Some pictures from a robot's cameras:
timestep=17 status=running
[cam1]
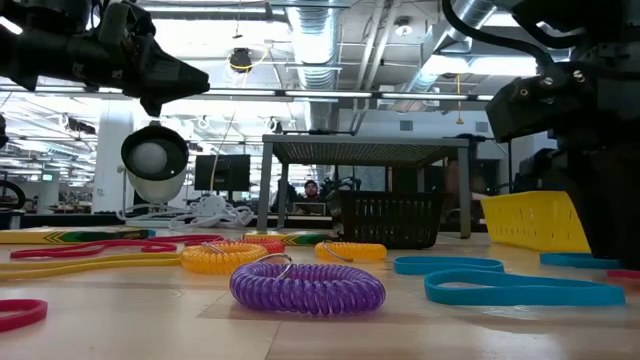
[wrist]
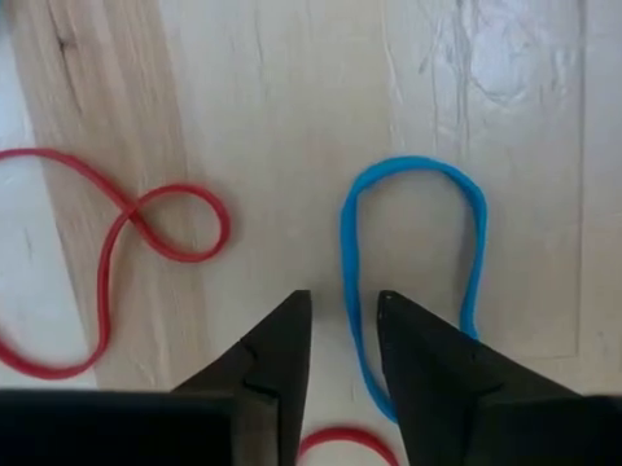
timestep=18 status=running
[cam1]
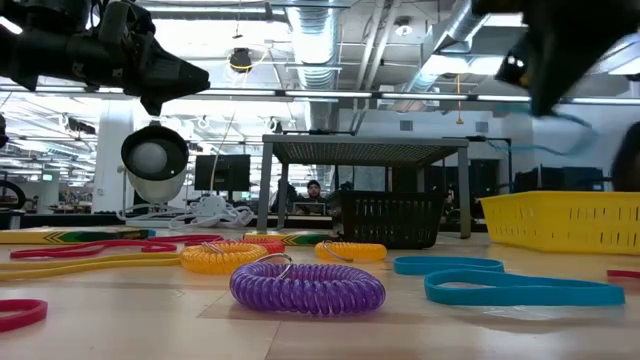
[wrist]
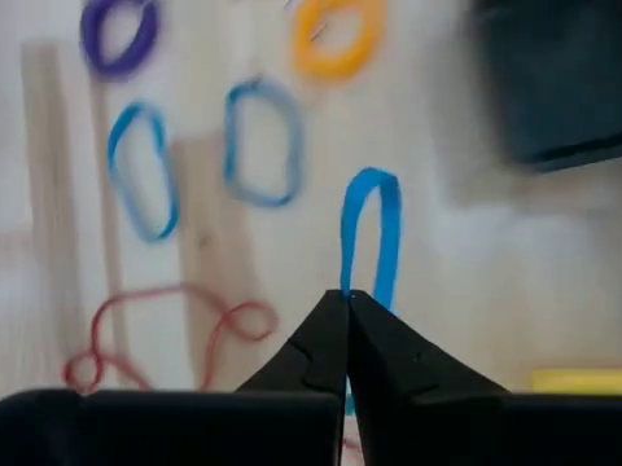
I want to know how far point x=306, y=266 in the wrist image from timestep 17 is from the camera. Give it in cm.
That's 10.7 centimetres.
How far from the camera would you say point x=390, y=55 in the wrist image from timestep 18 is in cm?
The depth is 22.6 centimetres.
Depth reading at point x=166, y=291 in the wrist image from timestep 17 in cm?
Looks like 11.2 centimetres.
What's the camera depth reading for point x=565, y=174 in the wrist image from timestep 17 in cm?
It's about 9.8 centimetres away.
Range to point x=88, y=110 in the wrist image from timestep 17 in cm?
Depth: 10.3 centimetres.
